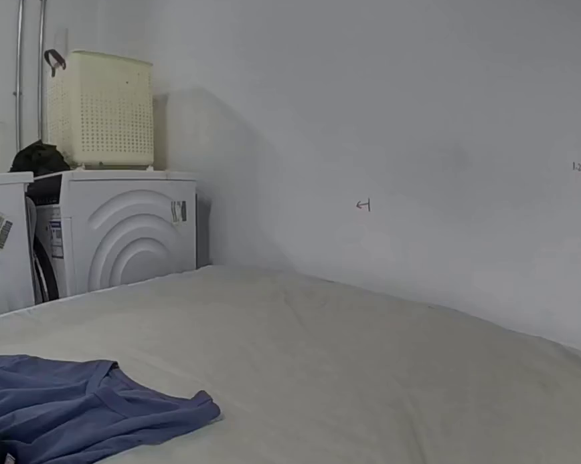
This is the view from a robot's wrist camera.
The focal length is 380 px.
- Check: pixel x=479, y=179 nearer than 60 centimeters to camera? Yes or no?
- no
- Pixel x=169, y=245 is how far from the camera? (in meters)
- 1.282 meters
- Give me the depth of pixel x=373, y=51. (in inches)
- 45.8 inches
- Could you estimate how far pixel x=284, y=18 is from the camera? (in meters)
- 1.309 meters
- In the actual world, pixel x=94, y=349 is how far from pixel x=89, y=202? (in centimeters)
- 60.6 centimeters
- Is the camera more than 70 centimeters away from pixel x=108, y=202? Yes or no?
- yes
